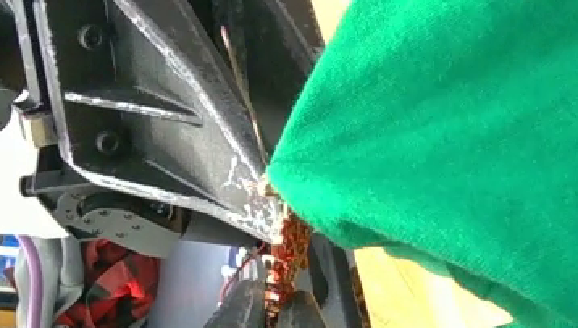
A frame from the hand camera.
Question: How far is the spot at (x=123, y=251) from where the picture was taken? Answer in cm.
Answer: The camera is 75 cm from the spot at (x=123, y=251).

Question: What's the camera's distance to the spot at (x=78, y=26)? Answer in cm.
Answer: I'd say 19 cm.

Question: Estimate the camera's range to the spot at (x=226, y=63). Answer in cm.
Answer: Estimated at 18 cm.

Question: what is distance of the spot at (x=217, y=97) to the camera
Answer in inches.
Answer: Approximately 6 in.

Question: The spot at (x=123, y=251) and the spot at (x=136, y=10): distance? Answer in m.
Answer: My estimate is 0.62 m.

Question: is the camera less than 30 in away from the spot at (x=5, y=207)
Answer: Yep.

